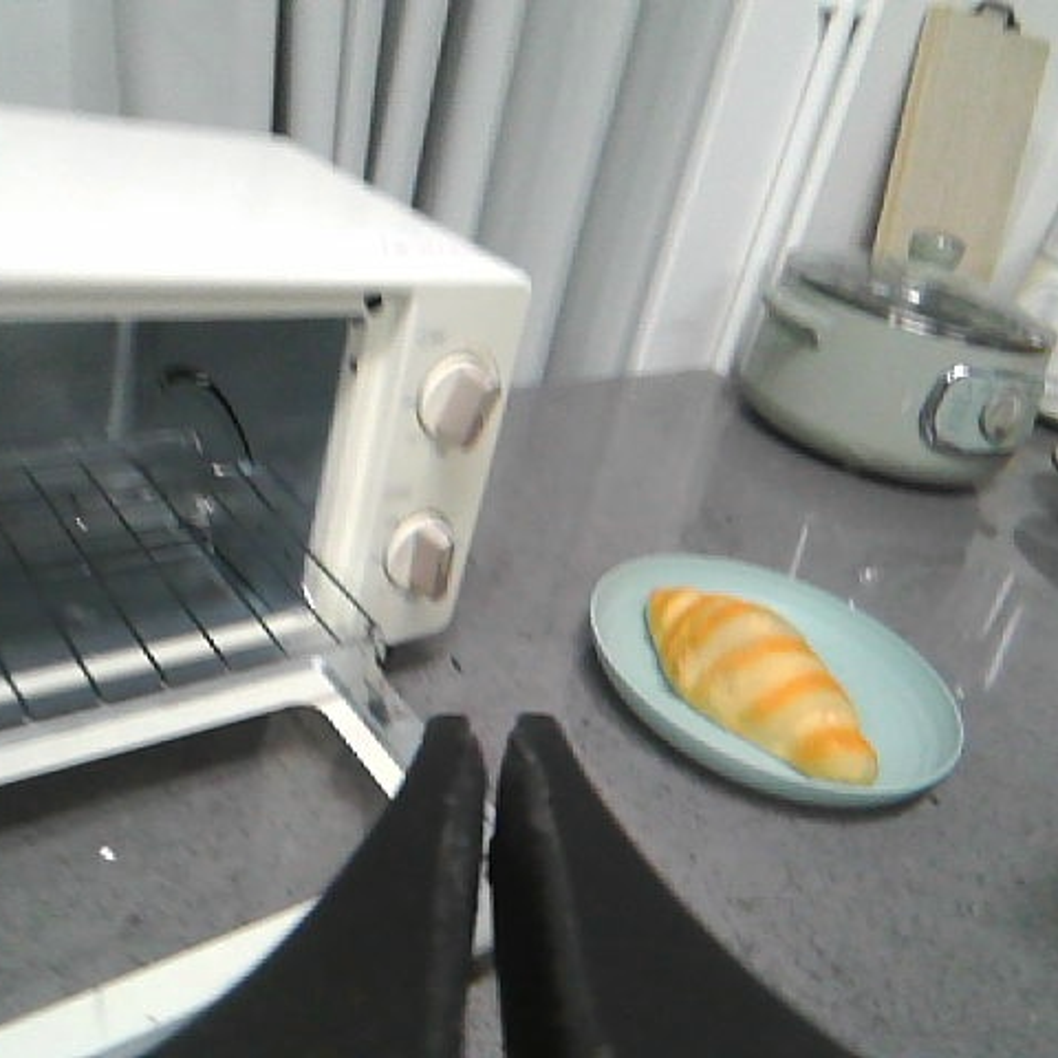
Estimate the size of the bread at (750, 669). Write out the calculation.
True size ≈ 13.5 cm
Opposite edges: (649, 606), (871, 745)
Size in pixels = sqrt((871 - 649)^2 + (745 - 606)^2) = 262 px
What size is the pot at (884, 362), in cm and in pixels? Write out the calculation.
True size ≈ 22.8 cm
Opposite edges: (766, 299), (1037, 404)
Size in pixels = sqrt((1037 - 766)^2 + (404 - 299)^2) = 291 px
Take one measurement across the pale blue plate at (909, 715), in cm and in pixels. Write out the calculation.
True size ≈ 19.9 cm
Opposite edges: (591, 610), (957, 757)
Size in pixels = sqrt((957 - 591)^2 + (757 - 610)^2) = 394 px
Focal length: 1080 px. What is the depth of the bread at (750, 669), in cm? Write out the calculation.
Depth = focal length * true size / size in pixels = 1080 * 13.5 / 262 = 55.6 cm
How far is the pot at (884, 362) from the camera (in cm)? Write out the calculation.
Depth = focal length * true size / size in pixels = 1080 * 22.8 / 291 = 84.6 cm
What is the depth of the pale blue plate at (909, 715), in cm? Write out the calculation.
Depth = focal length * true size / size in pixels = 1080 * 19.9 / 394 = 54.5 cm
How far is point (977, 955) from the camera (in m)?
0.454
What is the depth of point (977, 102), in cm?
112.3
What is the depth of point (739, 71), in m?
0.907
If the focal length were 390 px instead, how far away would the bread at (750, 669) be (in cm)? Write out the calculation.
Depth = focal length * true size / size in pixels = 390 * 13.5 / 262 = 20.1 cm
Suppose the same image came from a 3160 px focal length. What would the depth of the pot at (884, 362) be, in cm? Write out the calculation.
Depth = focal length * true size / size in pixels = 3160 * 22.8 / 291 = 247.6 cm
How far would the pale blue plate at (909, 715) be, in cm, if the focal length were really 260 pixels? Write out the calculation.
Depth = focal length * true size / size in pixels = 260 * 19.9 / 394 = 13.1 cm
